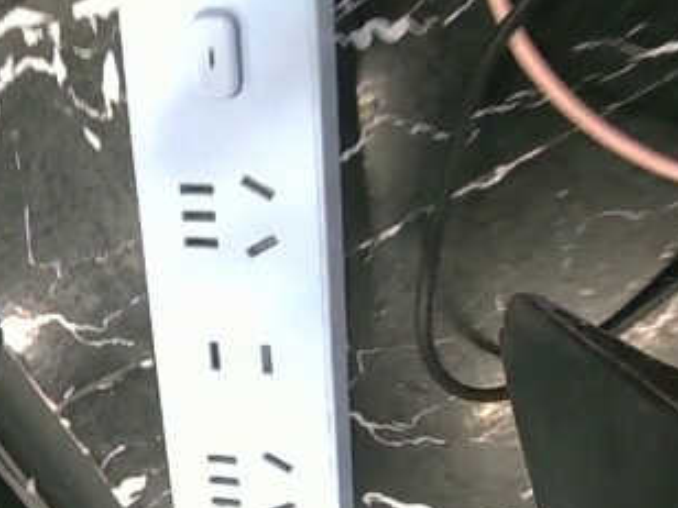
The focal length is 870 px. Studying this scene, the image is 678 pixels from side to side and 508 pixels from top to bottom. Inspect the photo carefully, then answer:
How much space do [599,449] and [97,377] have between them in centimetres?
17.0

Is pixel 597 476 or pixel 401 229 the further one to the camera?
pixel 401 229

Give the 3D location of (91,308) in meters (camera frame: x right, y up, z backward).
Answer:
(-0.070, -0.015, -0.239)

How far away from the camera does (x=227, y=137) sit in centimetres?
18.4

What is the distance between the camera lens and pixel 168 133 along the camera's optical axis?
0.19 meters

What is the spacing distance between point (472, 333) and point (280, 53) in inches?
3.50

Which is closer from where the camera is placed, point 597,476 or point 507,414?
point 597,476

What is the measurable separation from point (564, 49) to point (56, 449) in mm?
188

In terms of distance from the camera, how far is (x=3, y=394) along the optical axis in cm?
26.1

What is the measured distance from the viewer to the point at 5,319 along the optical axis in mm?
245

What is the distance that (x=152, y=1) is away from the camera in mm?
176

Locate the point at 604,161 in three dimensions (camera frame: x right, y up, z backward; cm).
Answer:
(6.0, 2.1, -20.1)

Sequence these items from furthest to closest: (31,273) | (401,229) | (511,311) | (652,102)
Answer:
(31,273)
(401,229)
(652,102)
(511,311)

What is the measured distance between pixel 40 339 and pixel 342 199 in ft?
0.33

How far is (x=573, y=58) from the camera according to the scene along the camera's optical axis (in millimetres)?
194

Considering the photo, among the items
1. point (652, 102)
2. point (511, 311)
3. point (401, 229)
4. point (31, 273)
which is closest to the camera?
point (511, 311)

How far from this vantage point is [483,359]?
0.736 feet

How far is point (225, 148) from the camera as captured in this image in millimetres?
185

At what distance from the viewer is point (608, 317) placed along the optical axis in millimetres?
215

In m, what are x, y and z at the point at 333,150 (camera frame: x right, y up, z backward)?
(-0.001, 0.023, -0.194)

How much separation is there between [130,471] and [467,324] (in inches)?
4.38

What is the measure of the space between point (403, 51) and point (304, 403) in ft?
0.28

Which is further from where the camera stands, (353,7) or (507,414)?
(507,414)
